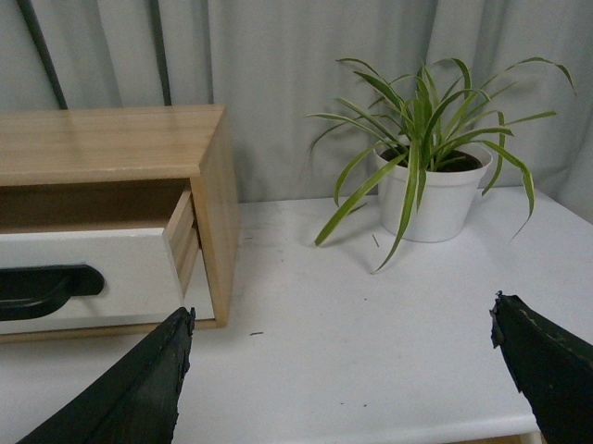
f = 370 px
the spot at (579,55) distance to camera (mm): 637
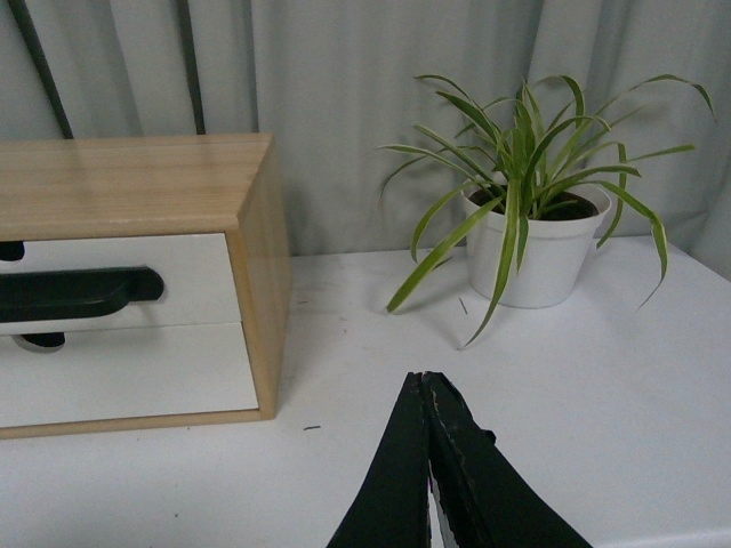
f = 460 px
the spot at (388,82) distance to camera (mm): 614
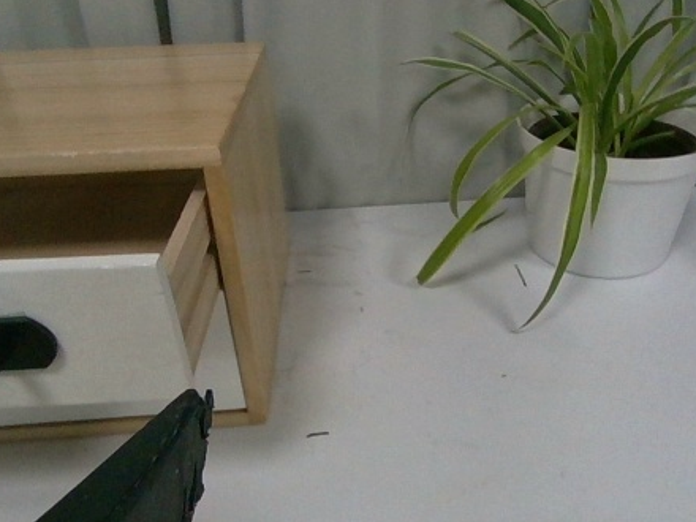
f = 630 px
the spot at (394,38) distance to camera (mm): 657
